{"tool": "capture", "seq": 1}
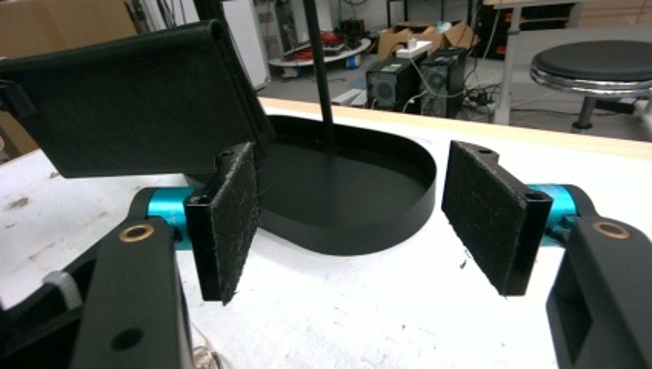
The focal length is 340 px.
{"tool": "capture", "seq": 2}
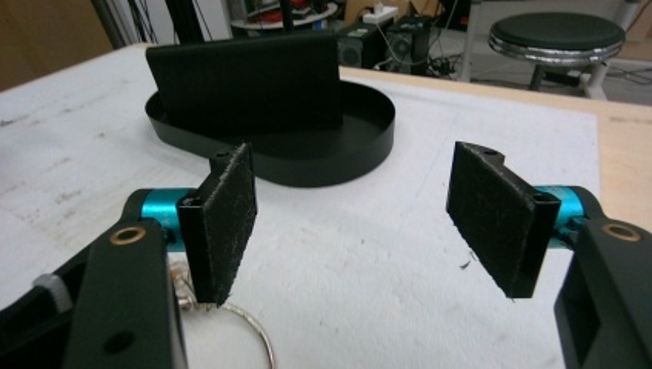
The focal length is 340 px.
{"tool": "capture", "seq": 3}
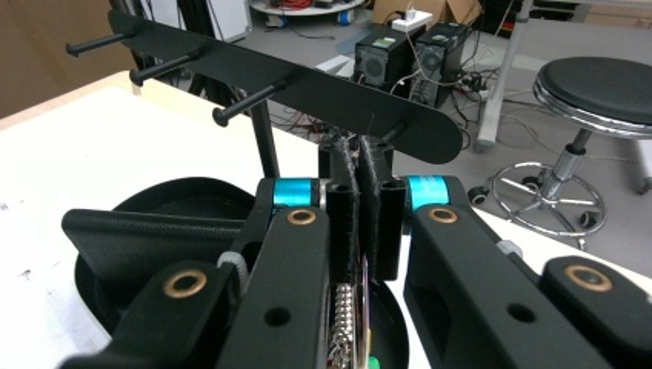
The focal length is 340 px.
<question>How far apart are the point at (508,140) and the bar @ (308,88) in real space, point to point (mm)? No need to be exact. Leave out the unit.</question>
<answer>1569</answer>
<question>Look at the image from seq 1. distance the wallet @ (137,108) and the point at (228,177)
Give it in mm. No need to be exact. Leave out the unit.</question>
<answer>171</answer>
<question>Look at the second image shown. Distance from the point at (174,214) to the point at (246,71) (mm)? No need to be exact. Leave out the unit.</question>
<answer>276</answer>
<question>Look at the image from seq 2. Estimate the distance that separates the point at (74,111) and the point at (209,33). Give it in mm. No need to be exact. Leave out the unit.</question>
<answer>2202</answer>
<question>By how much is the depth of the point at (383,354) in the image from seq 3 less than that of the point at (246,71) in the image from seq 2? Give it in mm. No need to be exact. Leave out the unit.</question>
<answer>88</answer>
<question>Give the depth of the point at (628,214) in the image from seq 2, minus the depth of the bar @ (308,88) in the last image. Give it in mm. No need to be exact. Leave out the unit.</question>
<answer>81</answer>
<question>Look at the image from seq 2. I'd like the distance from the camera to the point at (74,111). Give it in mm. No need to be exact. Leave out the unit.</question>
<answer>457</answer>
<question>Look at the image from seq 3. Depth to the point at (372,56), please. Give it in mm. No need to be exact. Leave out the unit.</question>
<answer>1431</answer>
